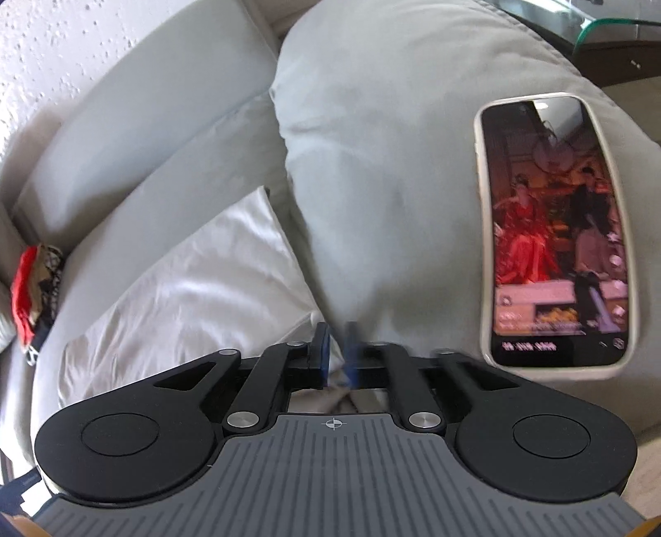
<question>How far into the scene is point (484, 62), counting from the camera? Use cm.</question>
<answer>18.2 cm from the camera.</answer>
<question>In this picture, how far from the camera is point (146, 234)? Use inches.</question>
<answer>The depth is 16.1 in.</answer>
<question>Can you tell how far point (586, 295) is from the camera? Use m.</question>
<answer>Estimated at 0.107 m.</answer>
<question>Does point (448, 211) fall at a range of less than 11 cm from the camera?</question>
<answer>no</answer>
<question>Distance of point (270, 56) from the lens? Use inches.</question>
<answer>Maybe 17.5 in.</answer>
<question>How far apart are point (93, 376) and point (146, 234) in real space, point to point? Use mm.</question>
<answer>Roughly 231 mm in a straight line.</answer>
